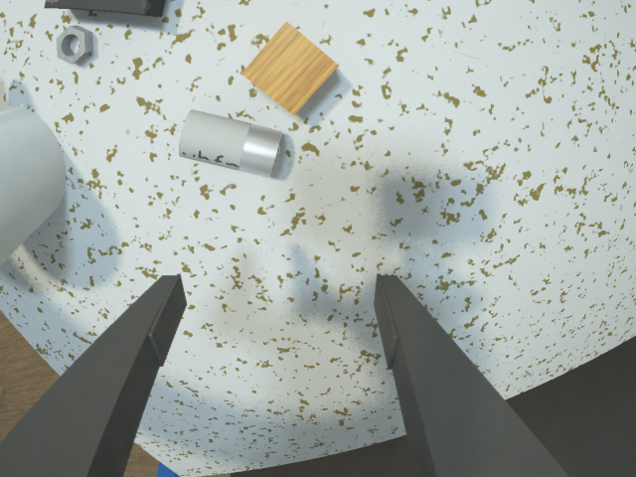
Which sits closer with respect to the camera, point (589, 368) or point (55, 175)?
point (55, 175)

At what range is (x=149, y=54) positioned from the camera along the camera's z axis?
17.9cm

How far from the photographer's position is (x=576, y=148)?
21.9 centimetres

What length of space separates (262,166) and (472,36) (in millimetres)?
138

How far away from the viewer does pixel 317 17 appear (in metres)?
0.18

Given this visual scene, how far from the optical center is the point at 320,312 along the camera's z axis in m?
0.28

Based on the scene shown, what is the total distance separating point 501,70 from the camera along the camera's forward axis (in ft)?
0.63

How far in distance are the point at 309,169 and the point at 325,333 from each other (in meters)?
0.13

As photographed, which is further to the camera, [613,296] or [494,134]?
[613,296]

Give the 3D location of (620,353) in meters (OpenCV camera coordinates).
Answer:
(0.465, 0.177, 0.445)

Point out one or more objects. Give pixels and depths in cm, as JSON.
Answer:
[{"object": "battery", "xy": [230, 143], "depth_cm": 18.3}, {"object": "cube", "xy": [289, 69], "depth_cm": 16.1}, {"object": "nut", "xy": [66, 44], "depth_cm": 16.4}]

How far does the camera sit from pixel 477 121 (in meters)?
0.21

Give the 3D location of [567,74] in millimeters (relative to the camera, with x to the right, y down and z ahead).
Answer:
(158, -105, 193)

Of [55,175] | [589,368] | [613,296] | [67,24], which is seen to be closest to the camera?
[67,24]

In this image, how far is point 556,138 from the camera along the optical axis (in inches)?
8.48

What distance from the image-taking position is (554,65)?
19.0cm

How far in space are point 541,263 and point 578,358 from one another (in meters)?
0.17

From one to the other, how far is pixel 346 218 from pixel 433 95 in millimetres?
91
